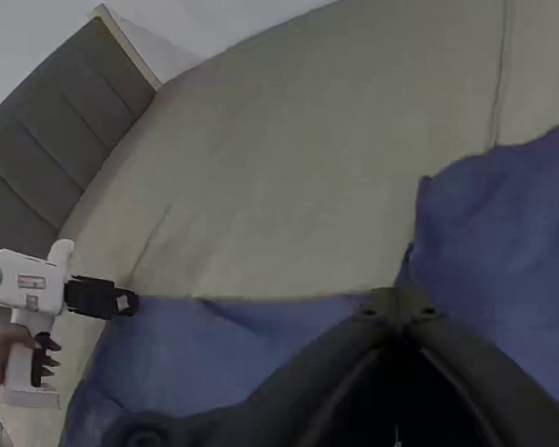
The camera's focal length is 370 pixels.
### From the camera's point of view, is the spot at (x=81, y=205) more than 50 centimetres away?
Yes

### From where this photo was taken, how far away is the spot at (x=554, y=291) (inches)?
It's roughly 8.1 inches from the lens.

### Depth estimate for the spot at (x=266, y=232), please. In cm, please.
42.9 centimetres, roughly.

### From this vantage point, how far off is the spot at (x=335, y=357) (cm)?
Its depth is about 8.3 centimetres.

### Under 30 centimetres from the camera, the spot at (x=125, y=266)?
No

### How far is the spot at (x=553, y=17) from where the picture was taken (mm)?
It's roughly 344 millimetres from the lens.

